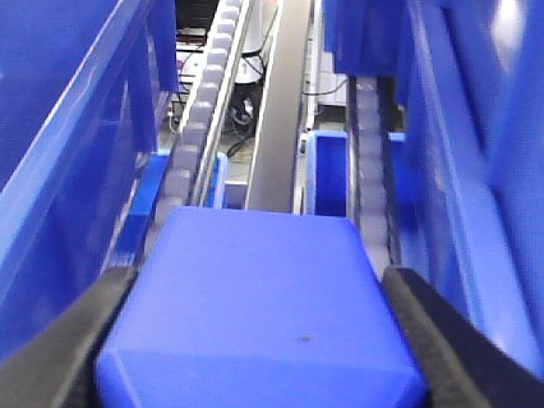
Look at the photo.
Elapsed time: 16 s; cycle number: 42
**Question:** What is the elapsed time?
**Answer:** 16 s

**Question:** Straight-line distance, the bright blue block at (257,331) to the surface at (63,120)?
**Answer:** Roughly 288 millimetres.

**Question:** Which has the lower depth value, the surface at (164,237) or the bright blue block at (257,331)?
**Answer:** The bright blue block at (257,331), I think.

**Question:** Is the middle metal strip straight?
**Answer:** Yes, it is

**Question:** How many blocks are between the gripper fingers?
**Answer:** One

**Question:** Tell me the distance between the camera and the surface at (63,120).
**Answer:** 345 millimetres from the camera.

**Question:** How far off is the surface at (77,292) from whoever took this picture?
**Answer:** 414 millimetres, roughly.

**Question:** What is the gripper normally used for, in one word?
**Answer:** Grasping

